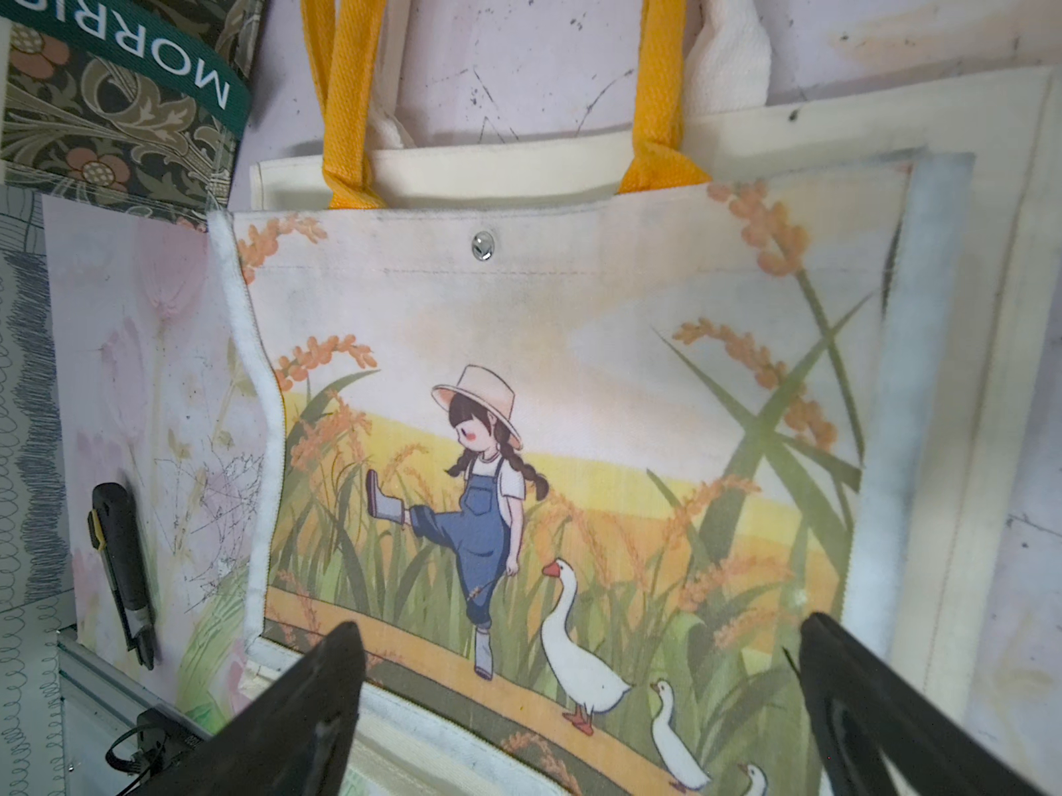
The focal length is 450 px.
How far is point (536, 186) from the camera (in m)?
0.196
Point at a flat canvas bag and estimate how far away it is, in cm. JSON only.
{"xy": [567, 413], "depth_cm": 18.9}
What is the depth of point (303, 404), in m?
0.259
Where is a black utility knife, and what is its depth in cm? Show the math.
Pixel: (122, 558)
Opposite edges: (106, 482), (134, 651)
Apparent size = √((134 − 106)² + (651 − 482)²) = 171 px
Real size ≈ 14.2 cm
Distance from the camera = focal length × real size / apparent size = 450 × 14.2 / 171 = 37.4 cm
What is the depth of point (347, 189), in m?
0.206
